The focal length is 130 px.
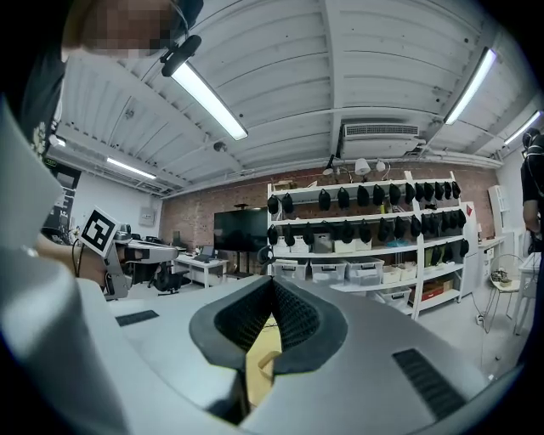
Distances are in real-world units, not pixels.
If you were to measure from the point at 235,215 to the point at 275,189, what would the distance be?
0.906 m

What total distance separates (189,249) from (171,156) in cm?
244.0

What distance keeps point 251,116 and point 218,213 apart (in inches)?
70.42

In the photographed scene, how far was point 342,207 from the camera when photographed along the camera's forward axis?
148.5 cm

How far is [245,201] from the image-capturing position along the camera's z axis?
278.9cm

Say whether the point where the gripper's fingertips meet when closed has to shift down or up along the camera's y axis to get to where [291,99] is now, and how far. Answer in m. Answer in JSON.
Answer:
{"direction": "up", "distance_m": 1.528}

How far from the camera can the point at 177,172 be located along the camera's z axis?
315.5cm

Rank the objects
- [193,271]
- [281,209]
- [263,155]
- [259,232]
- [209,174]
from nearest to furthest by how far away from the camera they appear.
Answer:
[259,232]
[281,209]
[263,155]
[193,271]
[209,174]

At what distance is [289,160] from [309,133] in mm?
847

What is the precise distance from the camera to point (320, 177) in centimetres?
231.0

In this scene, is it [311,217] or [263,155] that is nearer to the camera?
[311,217]

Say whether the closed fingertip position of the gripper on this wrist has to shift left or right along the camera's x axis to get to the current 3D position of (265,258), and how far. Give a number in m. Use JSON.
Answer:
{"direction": "left", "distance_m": 0.059}

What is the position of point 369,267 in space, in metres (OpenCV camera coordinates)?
(1.111, 0.616, 1.212)

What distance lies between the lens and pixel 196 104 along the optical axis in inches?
50.74

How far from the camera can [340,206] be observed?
1490mm

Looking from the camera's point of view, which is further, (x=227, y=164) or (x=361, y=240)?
(x=227, y=164)

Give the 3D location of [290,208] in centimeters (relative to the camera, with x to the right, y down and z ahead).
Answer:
(23.6, -6.7, 168.9)

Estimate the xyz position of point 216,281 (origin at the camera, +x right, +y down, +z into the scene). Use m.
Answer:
(-1.258, 1.530, 2.566)

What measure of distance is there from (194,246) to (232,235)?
173.8 centimetres

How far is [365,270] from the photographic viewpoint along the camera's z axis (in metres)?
1.232

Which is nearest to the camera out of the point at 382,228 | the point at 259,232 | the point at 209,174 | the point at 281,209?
the point at 382,228

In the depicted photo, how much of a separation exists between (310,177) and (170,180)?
391.1 centimetres

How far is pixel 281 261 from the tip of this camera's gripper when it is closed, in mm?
1575

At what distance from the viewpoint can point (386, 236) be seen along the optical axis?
1.194 m

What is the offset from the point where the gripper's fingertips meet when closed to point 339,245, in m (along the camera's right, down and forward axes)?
(0.790, 0.325, 1.275)

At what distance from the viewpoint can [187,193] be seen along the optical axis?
12.175 ft

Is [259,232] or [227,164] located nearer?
[259,232]
